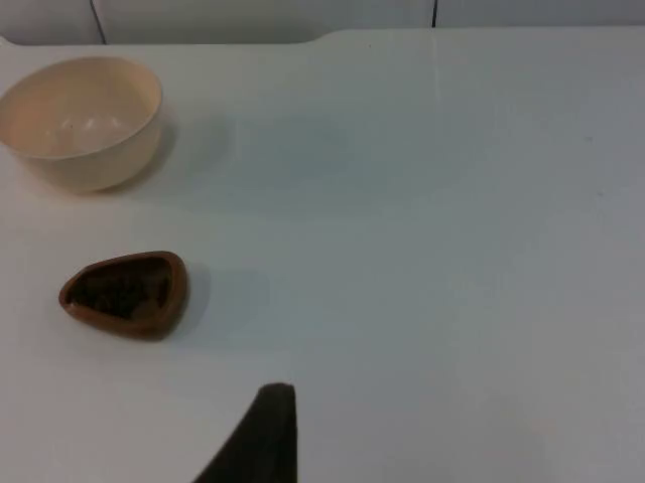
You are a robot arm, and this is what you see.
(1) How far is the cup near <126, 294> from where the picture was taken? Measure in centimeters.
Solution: 48.1
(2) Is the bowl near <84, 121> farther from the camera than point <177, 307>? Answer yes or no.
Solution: yes
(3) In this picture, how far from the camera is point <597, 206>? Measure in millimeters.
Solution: 530
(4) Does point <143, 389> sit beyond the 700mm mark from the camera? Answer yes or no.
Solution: no
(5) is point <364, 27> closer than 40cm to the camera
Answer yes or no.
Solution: no
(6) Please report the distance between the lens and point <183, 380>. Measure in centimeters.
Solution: 43.7
